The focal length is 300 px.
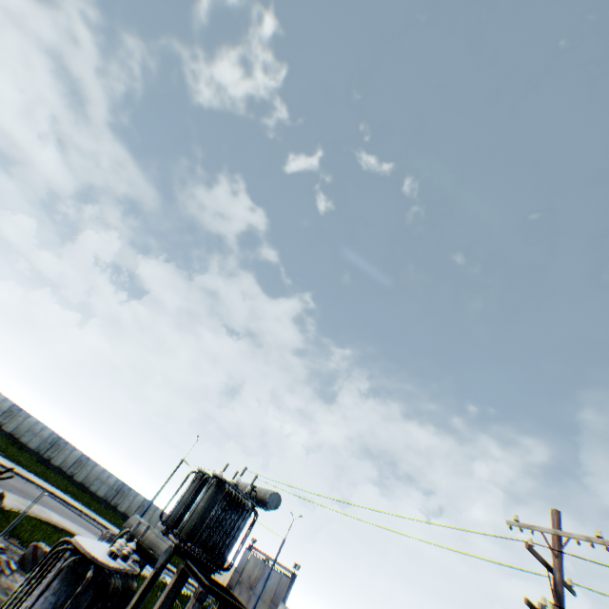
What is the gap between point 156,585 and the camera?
21328 mm

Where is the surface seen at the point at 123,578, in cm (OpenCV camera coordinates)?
(-501, 757, 842)

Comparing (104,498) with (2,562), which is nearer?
(2,562)

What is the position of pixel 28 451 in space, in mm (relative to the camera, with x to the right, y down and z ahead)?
(-36199, 19252, 39875)

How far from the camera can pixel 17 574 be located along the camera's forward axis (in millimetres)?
12273

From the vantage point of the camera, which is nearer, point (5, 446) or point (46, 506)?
point (46, 506)

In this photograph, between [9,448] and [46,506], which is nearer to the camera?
[46,506]

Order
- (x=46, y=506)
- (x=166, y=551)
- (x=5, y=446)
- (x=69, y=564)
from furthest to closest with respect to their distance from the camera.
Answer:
(x=5, y=446) > (x=46, y=506) > (x=166, y=551) > (x=69, y=564)

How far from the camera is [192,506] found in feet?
45.1

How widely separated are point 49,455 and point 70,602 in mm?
46254

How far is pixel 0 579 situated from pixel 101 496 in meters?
39.4

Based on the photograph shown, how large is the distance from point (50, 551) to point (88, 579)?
5.91ft

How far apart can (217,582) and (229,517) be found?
85.2 inches

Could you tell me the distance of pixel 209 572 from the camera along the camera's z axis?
13383mm

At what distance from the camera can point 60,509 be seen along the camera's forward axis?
26484 millimetres

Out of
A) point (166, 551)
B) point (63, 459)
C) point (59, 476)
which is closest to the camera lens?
point (166, 551)

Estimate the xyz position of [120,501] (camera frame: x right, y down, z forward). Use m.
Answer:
(-26.29, 28.19, 43.47)

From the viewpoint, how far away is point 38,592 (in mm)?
7496

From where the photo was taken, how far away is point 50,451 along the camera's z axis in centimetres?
4112

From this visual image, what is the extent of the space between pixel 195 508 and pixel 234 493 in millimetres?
1693

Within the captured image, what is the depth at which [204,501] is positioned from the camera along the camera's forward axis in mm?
13648

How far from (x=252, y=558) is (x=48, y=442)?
31269 mm

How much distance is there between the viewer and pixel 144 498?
45.1 meters
